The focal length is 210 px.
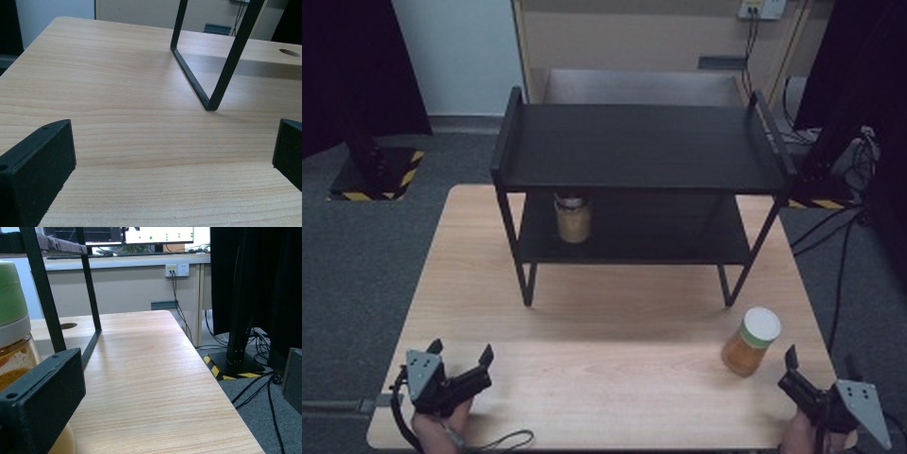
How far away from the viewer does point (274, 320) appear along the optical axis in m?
1.055

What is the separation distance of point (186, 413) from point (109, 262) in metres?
1.241

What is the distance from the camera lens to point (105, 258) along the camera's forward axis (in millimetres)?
1308

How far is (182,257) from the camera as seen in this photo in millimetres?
1256

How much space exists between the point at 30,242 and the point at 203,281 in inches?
50.49

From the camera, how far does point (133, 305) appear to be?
1.373 meters

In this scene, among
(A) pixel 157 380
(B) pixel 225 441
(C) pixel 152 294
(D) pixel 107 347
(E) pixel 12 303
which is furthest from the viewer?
(C) pixel 152 294

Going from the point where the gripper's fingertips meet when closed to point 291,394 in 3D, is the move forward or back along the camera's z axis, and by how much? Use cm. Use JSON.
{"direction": "back", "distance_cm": 2.9}

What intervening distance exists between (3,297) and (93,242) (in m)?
1.628

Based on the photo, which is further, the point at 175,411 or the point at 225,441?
the point at 175,411

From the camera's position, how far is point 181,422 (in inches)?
6.38

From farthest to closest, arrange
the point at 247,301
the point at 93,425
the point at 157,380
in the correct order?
1. the point at 247,301
2. the point at 157,380
3. the point at 93,425

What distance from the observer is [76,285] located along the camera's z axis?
4.362ft

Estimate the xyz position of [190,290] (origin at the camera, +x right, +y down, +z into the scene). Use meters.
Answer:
(0.263, -0.330, 1.355)

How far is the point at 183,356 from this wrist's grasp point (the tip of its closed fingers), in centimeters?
16.8

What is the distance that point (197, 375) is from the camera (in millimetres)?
224

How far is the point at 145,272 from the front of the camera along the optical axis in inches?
51.03

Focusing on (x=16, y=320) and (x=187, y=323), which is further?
(x=187, y=323)

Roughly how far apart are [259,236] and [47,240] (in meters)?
1.051

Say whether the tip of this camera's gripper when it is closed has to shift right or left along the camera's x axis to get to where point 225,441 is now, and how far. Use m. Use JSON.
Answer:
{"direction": "right", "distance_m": 0.035}

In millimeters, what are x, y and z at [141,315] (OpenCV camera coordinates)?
(-23, -61, 504)

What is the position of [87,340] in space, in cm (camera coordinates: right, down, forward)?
(-10.9, 0.1, 36.2)

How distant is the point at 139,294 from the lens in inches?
53.13

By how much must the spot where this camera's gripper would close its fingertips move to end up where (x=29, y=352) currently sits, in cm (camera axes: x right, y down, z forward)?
(-7.2, -0.1, -1.4)

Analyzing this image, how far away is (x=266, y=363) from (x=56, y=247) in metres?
1.344

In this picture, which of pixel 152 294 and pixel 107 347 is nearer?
pixel 107 347

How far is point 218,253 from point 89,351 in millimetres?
980
